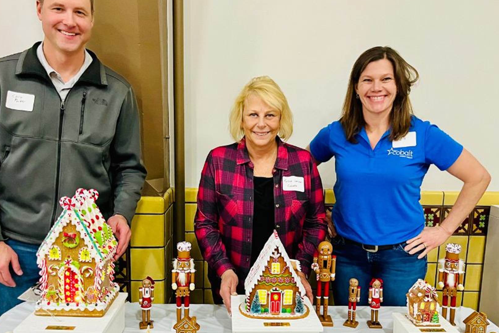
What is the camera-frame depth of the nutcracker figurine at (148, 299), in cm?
135.6
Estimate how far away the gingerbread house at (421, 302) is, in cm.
126.5
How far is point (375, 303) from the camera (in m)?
1.388
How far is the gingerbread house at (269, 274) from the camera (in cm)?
127.1
